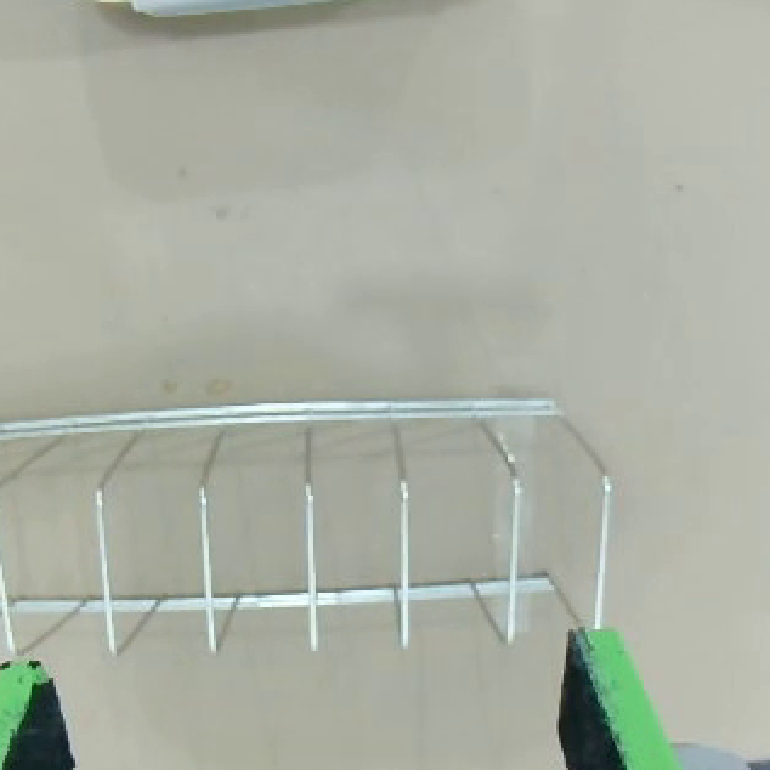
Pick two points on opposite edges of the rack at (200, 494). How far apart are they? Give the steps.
Actual size ≈ 11.2 cm
Opposite edges: (220, 408), (227, 639)
Size in the image = sqrt((227 - 220)^2 + (639 - 408)^2) = 231 px
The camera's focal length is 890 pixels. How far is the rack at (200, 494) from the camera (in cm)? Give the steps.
Depth = focal length * actual size / size in the image = 890 * 11.2 / 231 = 43.2 cm
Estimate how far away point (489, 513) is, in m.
0.409
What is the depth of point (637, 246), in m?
0.380
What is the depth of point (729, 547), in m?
0.412
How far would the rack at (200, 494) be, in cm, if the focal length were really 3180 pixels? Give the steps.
Depth = focal length * actual size / size in the image = 3180 * 11.2 / 231 = 154.2 cm
